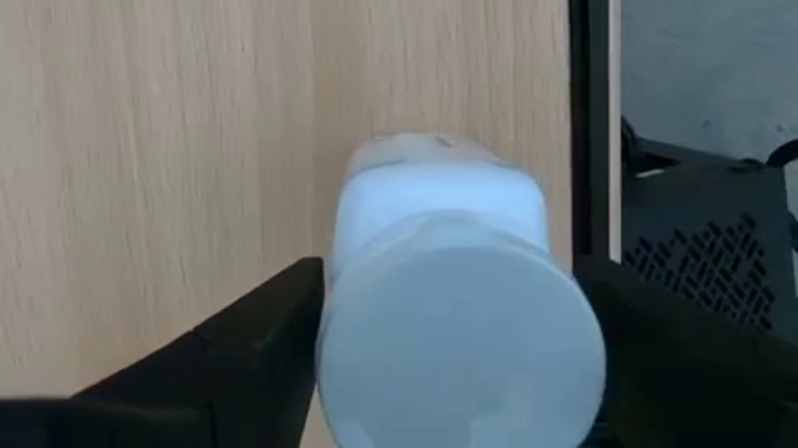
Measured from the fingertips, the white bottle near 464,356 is 0.032 m away.
